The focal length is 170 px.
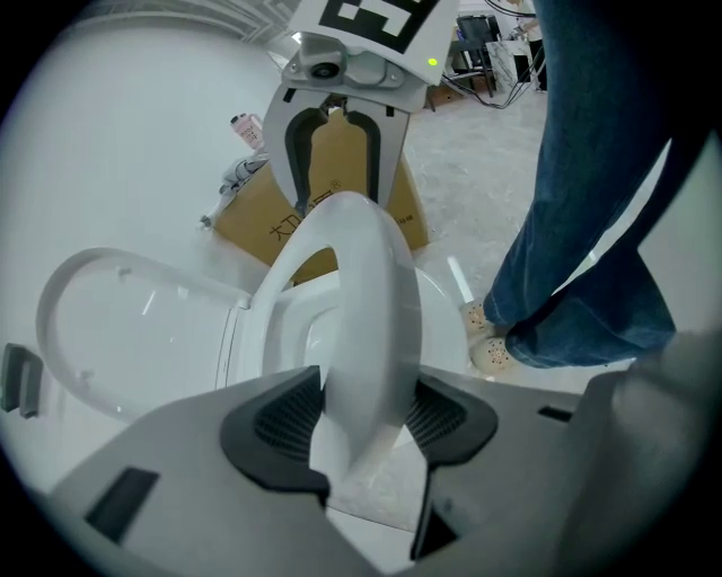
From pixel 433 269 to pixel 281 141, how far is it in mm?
726

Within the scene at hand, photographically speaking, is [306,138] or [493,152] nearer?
[306,138]

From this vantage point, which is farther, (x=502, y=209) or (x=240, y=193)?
(x=502, y=209)

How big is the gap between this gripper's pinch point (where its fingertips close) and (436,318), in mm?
148

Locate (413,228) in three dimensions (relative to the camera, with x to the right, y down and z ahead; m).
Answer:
(0.231, -0.247, 0.674)

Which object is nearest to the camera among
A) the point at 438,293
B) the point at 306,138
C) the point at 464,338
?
the point at 306,138

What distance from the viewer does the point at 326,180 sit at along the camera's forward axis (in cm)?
49.1

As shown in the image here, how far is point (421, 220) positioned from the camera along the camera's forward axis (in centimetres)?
64.4

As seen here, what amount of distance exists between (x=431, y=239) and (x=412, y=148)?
1034 millimetres

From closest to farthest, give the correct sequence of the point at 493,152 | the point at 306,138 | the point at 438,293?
1. the point at 306,138
2. the point at 438,293
3. the point at 493,152

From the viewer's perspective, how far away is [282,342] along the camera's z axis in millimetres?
380

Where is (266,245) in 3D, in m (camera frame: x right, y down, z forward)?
(-0.427, -0.195, 0.726)

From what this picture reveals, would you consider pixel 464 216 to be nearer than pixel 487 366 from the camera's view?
No

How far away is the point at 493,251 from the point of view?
0.616 m

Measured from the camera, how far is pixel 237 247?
72.5 cm

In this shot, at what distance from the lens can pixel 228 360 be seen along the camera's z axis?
13.27 inches

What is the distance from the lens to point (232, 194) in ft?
1.612

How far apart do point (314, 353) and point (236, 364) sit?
0.704 feet

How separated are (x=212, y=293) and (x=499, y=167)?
1.514 meters

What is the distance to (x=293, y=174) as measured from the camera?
0.118 m

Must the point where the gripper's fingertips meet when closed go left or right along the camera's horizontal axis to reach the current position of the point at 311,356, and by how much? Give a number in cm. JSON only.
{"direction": "left", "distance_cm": 14.4}

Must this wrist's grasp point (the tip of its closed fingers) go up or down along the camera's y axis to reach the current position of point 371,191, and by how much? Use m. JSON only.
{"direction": "up", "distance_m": 0.138}

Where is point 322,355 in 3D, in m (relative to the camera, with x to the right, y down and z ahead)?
(-0.108, 0.205, 0.479)

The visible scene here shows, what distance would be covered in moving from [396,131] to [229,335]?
0.524m

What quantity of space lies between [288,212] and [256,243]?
0.266 metres

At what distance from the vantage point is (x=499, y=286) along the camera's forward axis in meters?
0.440

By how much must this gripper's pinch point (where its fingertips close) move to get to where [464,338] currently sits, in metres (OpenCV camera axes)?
(0.125, 0.012, 0.079)
